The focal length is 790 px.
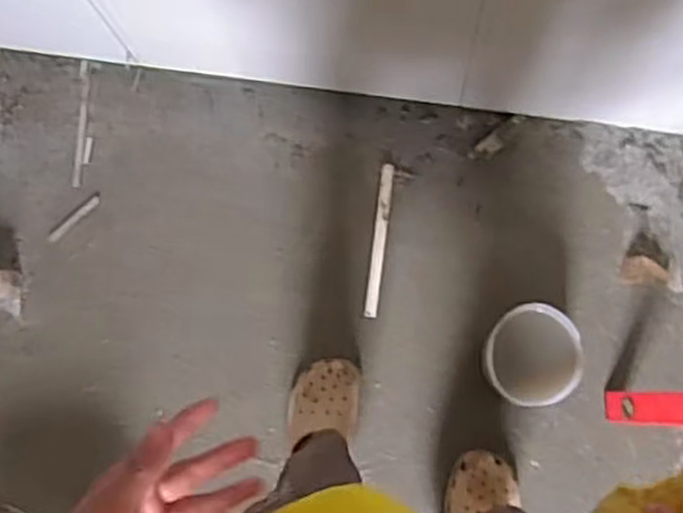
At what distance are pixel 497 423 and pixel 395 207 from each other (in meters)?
0.420

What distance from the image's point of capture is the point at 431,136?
57.14 inches

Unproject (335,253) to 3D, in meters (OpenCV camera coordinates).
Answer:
(-0.010, -0.006, 1.432)

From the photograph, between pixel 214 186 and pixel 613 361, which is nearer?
pixel 613 361

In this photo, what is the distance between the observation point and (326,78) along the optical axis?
1457 mm

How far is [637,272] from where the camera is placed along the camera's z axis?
136.2cm

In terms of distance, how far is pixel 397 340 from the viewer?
139.9cm

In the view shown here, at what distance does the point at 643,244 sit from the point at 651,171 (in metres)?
0.135

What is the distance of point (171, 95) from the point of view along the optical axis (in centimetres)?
151.7

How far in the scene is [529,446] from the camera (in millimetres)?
1355

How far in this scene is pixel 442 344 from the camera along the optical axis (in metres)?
1.397

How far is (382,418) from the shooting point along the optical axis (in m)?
1.374

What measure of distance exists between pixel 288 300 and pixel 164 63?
19.75 inches

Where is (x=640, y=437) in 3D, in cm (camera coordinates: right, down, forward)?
(50.7, 30.7, 132.4)

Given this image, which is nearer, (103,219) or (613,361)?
(613,361)

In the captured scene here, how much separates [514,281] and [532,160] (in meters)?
0.224

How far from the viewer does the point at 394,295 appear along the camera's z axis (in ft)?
4.618

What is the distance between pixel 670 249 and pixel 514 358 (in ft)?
1.238

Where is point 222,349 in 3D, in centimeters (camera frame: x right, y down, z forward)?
(-21.2, 16.6, 143.6)

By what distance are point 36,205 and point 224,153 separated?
360 millimetres
